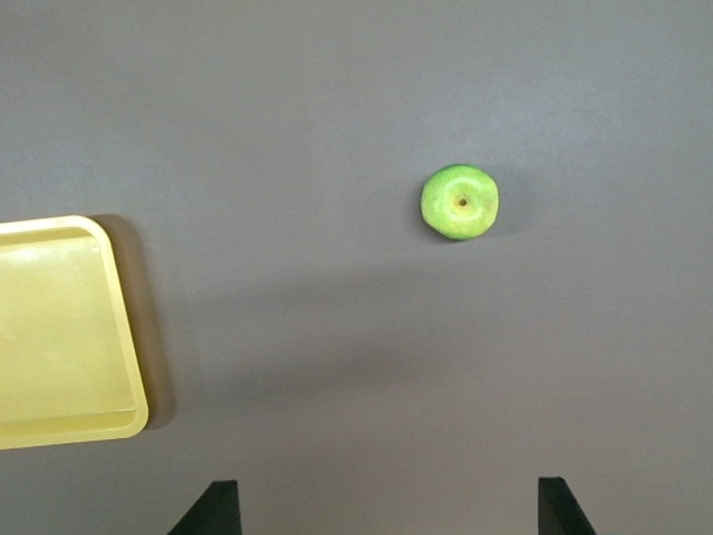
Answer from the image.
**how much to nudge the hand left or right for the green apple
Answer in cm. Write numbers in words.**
Right by five centimetres.

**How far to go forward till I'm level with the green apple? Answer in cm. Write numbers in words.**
Thirty-six centimetres.

